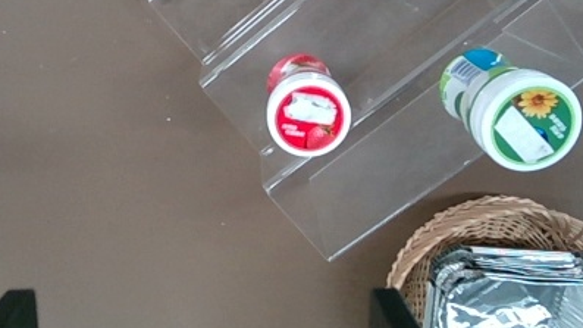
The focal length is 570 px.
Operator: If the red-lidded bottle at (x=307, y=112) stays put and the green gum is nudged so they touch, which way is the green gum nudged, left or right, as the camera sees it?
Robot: Left.
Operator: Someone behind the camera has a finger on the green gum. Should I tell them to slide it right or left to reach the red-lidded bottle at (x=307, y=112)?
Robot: Left.
